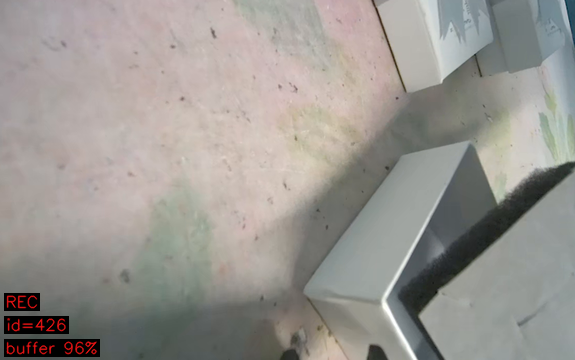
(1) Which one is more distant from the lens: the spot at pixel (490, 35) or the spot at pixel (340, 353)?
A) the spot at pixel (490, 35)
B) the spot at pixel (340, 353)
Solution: A
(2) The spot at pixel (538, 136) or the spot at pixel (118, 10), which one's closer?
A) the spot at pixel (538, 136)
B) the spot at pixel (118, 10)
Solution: B
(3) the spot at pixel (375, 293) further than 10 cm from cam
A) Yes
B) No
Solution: B
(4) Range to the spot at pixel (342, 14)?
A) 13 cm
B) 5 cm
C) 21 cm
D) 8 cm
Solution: A
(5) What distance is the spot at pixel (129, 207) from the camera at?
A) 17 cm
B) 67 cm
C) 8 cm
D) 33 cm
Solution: C
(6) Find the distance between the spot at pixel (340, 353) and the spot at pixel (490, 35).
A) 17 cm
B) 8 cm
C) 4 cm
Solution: A
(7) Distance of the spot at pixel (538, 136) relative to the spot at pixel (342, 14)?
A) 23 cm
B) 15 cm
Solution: A
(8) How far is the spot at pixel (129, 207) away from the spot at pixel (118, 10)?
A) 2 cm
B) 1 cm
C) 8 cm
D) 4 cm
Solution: D
